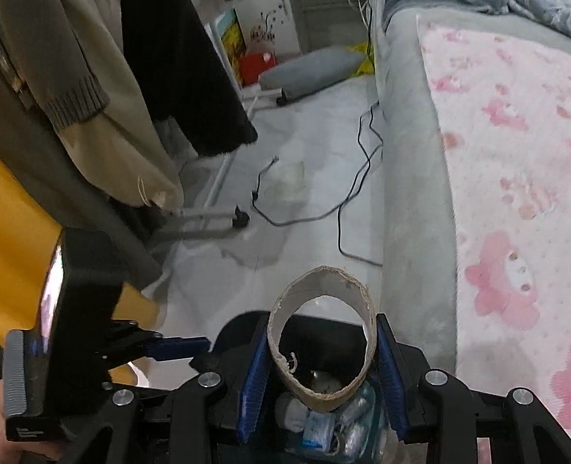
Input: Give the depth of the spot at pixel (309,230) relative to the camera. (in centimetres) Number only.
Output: 76.7
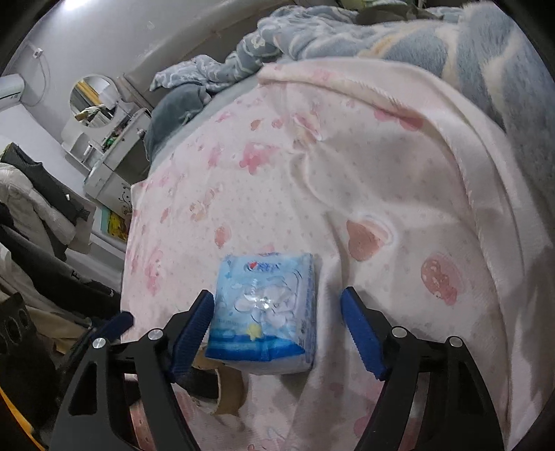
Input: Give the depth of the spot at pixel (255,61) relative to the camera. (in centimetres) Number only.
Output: 58.2
